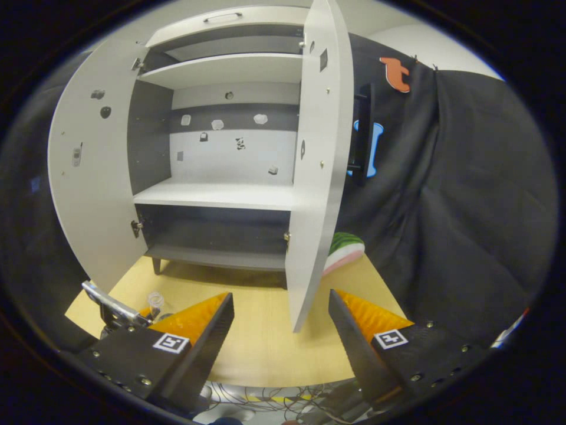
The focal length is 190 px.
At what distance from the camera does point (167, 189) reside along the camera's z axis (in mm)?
503

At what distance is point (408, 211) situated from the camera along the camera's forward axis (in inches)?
33.17

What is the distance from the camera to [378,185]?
79.1 centimetres

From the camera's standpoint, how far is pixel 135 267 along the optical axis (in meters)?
0.606

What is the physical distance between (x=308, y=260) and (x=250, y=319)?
40.1cm

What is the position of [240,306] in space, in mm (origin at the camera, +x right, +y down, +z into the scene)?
(-137, 347, 536)

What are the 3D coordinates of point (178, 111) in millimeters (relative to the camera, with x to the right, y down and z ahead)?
(-391, -438, 538)

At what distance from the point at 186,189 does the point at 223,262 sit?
288 mm

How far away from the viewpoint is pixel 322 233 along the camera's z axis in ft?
0.671

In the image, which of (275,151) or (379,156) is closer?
(275,151)

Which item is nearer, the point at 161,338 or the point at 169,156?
the point at 161,338

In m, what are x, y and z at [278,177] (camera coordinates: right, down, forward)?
(-0.016, -0.144, 0.681)

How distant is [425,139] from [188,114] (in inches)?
41.00

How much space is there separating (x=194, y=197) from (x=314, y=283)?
38.1 centimetres

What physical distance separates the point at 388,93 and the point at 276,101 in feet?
1.716

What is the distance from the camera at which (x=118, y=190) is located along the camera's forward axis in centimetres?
34.3

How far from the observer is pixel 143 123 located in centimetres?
39.0

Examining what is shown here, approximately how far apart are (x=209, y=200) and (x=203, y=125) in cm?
37.5

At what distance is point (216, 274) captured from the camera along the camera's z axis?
66.4 cm

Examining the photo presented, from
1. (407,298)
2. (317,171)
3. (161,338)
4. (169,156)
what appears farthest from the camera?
(407,298)

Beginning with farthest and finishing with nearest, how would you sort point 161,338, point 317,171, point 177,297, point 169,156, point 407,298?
1. point 407,298
2. point 169,156
3. point 177,297
4. point 317,171
5. point 161,338

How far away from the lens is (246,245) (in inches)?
25.53

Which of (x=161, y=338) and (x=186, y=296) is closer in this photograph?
(x=161, y=338)
